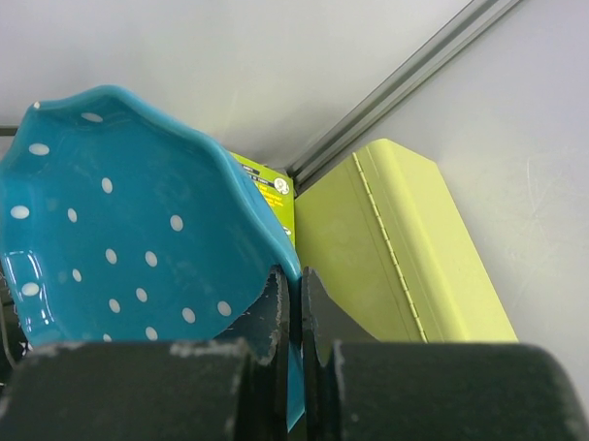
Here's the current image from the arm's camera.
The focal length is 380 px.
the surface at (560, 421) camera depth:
2.9 cm
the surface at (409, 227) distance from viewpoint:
34.8 cm
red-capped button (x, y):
not in the image
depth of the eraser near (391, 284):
no eraser visible
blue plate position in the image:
(122, 232)
